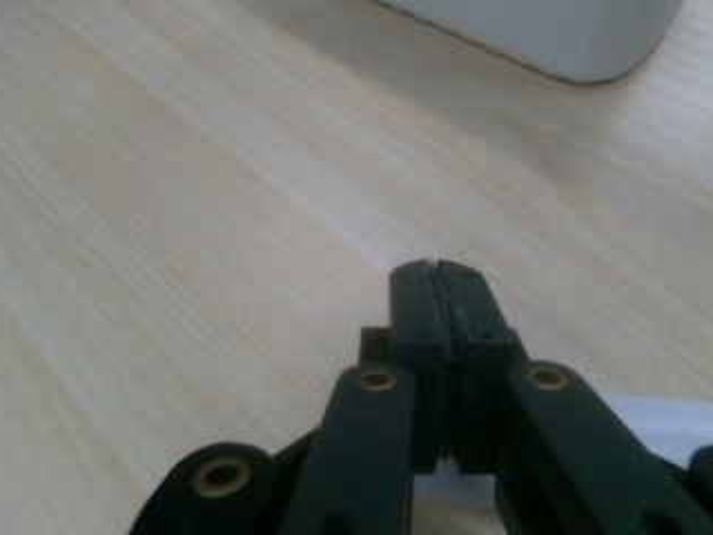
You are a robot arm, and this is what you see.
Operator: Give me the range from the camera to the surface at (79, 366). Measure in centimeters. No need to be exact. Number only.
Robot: 14
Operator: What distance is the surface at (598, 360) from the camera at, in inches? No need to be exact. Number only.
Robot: 5
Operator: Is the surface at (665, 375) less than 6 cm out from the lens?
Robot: Nope
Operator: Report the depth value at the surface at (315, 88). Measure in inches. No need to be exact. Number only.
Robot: 7
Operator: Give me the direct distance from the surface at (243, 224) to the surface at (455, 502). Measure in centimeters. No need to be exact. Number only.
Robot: 10
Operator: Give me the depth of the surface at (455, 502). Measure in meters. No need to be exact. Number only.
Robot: 0.09
